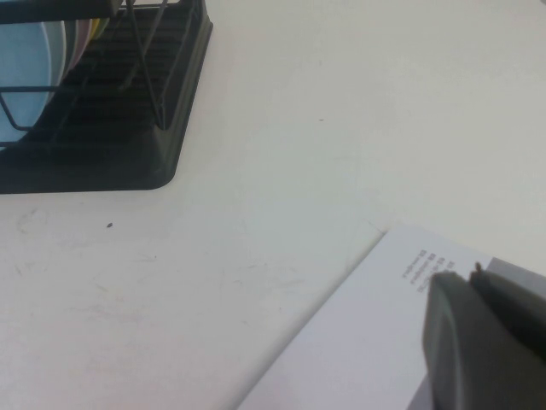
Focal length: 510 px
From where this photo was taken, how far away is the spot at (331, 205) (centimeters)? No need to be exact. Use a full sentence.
Measured from the camera, the spot at (331, 205) is 34cm away.
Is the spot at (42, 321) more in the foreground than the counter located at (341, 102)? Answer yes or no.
yes
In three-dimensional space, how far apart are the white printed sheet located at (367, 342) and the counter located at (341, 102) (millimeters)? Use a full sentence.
The segment joining the white printed sheet located at (367, 342) and the counter located at (341, 102) has a length of 245mm.
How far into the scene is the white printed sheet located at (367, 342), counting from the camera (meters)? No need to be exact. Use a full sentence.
Relative to the camera, the white printed sheet located at (367, 342) sits at a depth of 0.25m.
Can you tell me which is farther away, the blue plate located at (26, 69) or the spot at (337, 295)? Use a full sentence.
Between the blue plate located at (26, 69) and the spot at (337, 295), the object deeper in the scene is the blue plate located at (26, 69).
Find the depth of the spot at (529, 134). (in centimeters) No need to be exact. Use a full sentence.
In camera coordinates, the spot at (529, 134) has a depth of 39cm.
